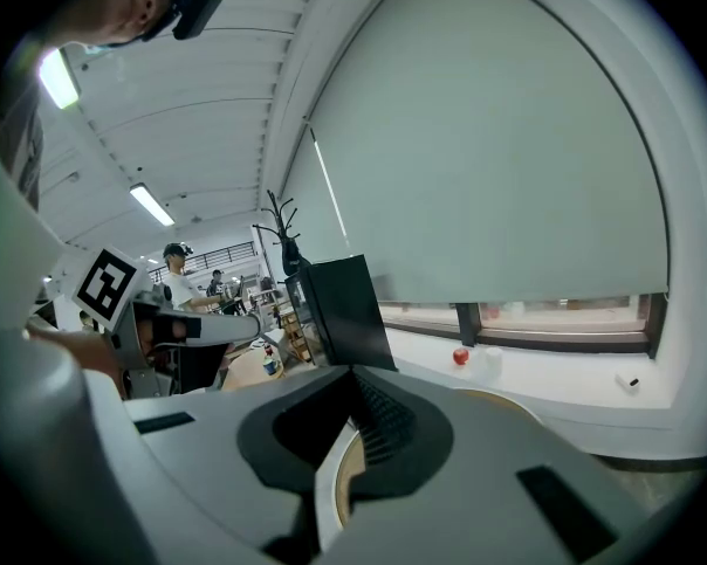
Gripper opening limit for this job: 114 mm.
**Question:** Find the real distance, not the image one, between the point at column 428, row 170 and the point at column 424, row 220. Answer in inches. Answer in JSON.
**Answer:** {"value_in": 9.7}

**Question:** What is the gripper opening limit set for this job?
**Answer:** The gripper opening limit is 114 mm.

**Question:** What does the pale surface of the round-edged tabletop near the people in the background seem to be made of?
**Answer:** It seems to be made of wood or a wood-like material.

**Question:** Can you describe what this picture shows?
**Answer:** A fisheye view past a grey and black gripper shows a bright indoor workspace with a large window blind, a white sill holding a few small items, and people in the background.

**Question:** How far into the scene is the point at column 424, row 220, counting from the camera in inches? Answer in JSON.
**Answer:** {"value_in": 33.0}

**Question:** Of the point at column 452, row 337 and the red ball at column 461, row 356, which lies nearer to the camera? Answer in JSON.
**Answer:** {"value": "red ball at column 461, row 356"}

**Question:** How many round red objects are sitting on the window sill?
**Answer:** There is one round red object on the sill.

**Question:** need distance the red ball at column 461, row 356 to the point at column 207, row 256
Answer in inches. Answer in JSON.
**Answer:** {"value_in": 303.3}

